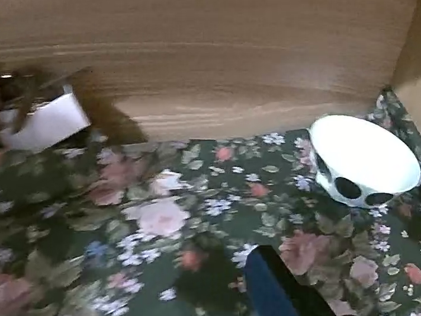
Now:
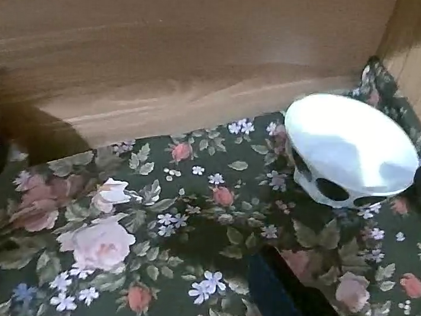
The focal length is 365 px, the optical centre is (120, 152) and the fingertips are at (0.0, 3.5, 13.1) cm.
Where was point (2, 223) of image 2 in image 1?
[82, 190]
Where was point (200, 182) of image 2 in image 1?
[239, 178]
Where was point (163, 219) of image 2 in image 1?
[211, 202]
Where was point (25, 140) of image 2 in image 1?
[102, 128]
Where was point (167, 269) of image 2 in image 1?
[214, 239]
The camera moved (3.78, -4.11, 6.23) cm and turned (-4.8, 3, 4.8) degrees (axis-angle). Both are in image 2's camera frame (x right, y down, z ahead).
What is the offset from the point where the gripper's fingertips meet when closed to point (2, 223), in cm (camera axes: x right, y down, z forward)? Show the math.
In image 1: (82, 190)
Lens distortion: too large to triangulate
Depth ~ 24.7 cm
Right of the camera ~ -8.4 cm
Down from the camera ~ 5.1 cm
From the fingertips = (right, down, depth) - fingertips = (-8.4, 5.1, 24.7) - (0.0, 3.5, 13.1) = (-8.4, 1.6, 11.6) cm
Is that point where the fingertips would close? no
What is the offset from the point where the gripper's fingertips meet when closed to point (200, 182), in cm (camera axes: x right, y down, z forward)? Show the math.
In image 1: (239, 178)
Lens distortion: small
Corrected for the turn = (239, 178) rotated by (4.8, -3, -4.8) degrees = (219, 138)
Shift in y = 138 - 182 = -44 px
Pixels from centre = 138 - 152 = -14 px
Depth = (focal length * move down - pixels from centre * move ahead) / shift = (365 * (-4.11) - (-14) * 6.23) / (-44) = (-1500.15 - (-87.22)) / (-44) = -1412.93 / (-44) = 32.1 cm
Right of the camera ~ 7.2 cm
Down from the camera ~ 2.7 cm
From the fingertips = (right, down, depth) - fingertips = (7.2, 2.7, 32.1) - (0.0, 3.5, 13.1) = (7.2, -0.8, 19.0) cm
Is that point where the fingertips would close? no
